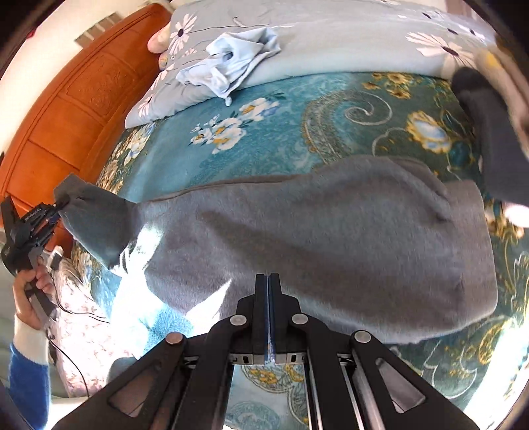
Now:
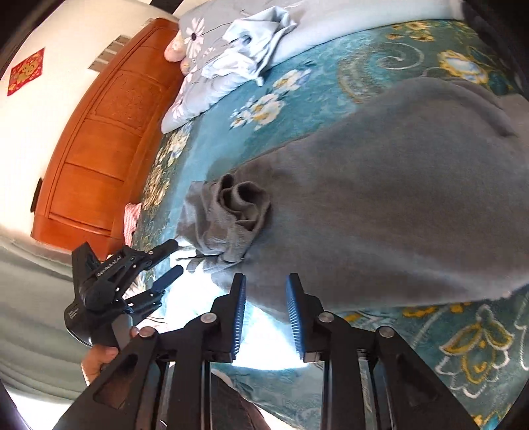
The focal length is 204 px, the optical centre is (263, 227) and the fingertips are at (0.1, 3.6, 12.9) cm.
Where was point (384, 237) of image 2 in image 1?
[305, 286]
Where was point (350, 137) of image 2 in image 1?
[295, 195]
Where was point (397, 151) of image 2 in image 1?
[333, 218]
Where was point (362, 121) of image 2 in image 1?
[308, 184]
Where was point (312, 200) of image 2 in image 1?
[251, 243]
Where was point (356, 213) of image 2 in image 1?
[287, 262]
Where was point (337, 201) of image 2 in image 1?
[272, 249]
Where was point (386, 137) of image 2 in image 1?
[325, 204]
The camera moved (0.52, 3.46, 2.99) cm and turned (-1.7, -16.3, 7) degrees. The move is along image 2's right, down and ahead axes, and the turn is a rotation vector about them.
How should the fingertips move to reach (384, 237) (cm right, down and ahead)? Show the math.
Same point in image 1: (305, 286)
Lens distortion: large, but it has little effect on this depth
Without the rotation = (305, 286) rotated by (1.7, 16.3, -7) degrees = (378, 276)
Disparity in y = 276 - 237 = 39 px
Pixels from centre = 276 - 227 = 49 px
Depth = (focal length × move down - pixels from centre × move ahead) / disparity = (204 × 3.46 - 49 × 2.99) / 39 = (705.84 - 146.51) / 39 = 559.33 / 39 = 14.3 cm
Right of the camera ≈ 9.7 cm
Down from the camera ≈ 0.8 cm
Offset = (right, down, depth) - fingertips = (9.7, 0.8, 14.3) - (0.1, 3.6, 12.9) = (9.6, -2.8, 1.4) cm
Between the fingers? no
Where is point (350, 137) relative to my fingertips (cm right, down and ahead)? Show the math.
Same point in image 1: (295, 195)
Lens distortion: too large to triangulate
Depth by eye ≈ 15.6 cm
Right of the camera ≈ 7.7 cm
Down from the camera ≈ -8.0 cm
Offset = (right, down, depth) - fingertips = (7.7, -8.0, 15.6) - (0.1, 3.6, 12.9) = (7.6, -11.6, 2.7) cm
Between the fingers? no
